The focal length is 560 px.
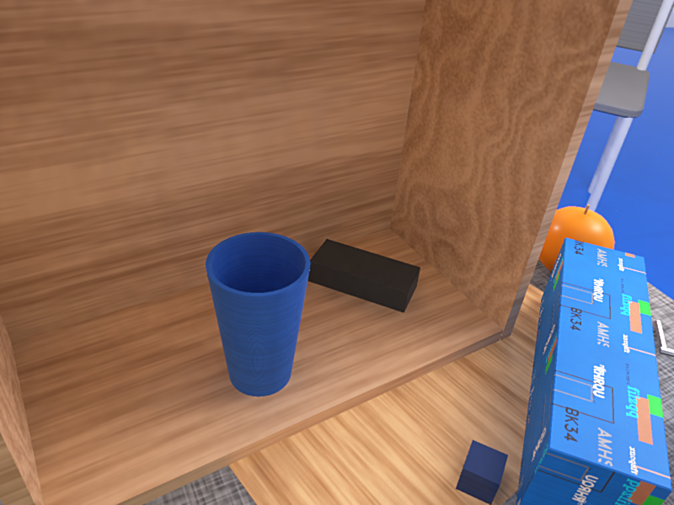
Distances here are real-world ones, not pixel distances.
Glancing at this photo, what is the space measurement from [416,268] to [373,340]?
3.24 inches

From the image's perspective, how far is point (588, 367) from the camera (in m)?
0.368

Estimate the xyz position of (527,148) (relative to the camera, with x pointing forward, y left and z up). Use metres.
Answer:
(0.404, -0.138, 0.075)

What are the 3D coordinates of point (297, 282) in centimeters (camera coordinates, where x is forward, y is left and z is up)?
(34.6, 2.4, -1.9)

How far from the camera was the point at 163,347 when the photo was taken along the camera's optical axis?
1.430ft

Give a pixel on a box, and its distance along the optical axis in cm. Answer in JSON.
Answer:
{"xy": [595, 387], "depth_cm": 35.4}

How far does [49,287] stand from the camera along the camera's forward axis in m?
0.420

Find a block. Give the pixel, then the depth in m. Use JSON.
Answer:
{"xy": [482, 472], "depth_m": 0.356}

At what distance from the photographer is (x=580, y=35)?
346mm

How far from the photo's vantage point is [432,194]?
0.512m

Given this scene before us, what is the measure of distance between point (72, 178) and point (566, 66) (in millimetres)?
337

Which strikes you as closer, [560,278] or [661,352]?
[560,278]

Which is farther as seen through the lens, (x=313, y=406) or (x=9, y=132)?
(x=313, y=406)

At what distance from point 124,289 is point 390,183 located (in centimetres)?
26.5

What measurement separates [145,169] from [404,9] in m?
0.240

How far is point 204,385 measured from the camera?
40.9cm

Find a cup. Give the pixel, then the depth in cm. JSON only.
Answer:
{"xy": [259, 316], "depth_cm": 34.6}

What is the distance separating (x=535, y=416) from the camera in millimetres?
386

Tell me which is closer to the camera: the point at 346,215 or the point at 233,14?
the point at 233,14

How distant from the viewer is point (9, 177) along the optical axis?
0.361 metres
